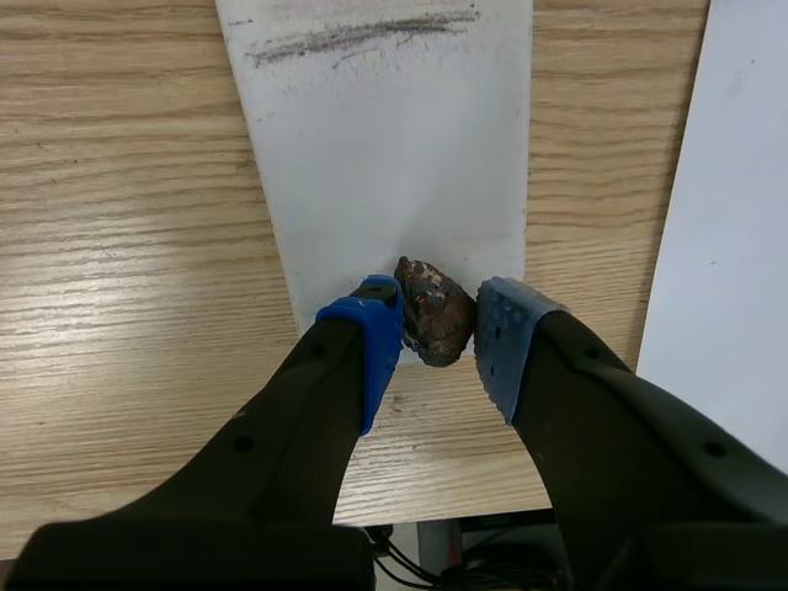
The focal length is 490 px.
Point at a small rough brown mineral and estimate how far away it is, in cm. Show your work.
Location: (438, 308)
Opposite edges: (404, 314), (474, 304)
Apparent span = sqrt((474 - 404)**2 + (314 - 304)**2) = 71 px
Actual span ~ 2.0 cm
Depth = focal length * actual span / apparent span = 490 * 2.0 / 71 = 13.8 cm
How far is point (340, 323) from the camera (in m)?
0.111
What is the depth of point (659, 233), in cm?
13.4
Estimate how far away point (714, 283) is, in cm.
14.2
